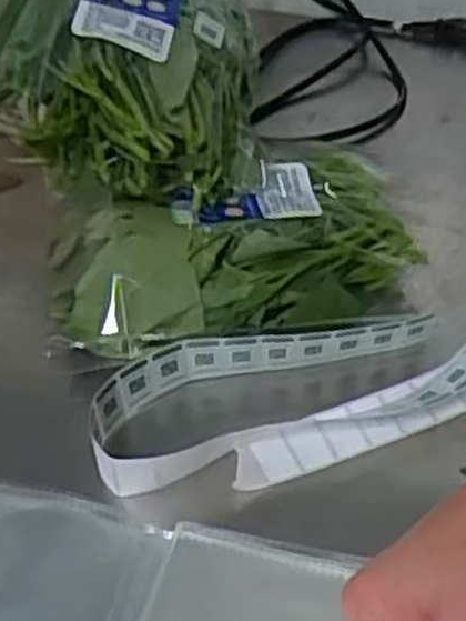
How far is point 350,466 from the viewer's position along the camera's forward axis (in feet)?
1.67

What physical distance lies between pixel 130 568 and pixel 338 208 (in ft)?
0.92

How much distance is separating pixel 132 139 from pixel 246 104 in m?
0.15

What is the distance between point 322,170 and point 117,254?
166 mm

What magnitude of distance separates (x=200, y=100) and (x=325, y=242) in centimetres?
11.9

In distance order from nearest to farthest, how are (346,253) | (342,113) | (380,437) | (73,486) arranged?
(380,437) < (346,253) < (73,486) < (342,113)

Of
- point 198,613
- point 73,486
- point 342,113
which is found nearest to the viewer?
point 198,613

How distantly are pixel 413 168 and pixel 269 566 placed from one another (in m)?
0.38

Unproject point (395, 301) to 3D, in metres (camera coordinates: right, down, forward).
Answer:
(0.114, -0.006, 0.604)

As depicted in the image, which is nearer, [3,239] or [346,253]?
[346,253]

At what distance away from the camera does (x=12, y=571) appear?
1.462 feet

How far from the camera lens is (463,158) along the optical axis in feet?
2.36

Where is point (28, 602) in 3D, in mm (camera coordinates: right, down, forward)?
(-104, 148, 432)

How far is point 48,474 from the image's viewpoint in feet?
2.12

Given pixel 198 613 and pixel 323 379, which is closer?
pixel 198 613

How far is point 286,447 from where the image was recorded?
51.3 cm

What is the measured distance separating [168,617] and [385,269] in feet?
0.92

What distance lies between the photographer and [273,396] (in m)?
0.57

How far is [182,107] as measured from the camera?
0.56 metres

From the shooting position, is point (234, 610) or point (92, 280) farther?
point (92, 280)

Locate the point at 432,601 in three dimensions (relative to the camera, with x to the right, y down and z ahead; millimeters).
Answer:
(70, 101, 287)

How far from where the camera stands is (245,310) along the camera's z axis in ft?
1.77

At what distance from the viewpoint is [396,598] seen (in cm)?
29.3
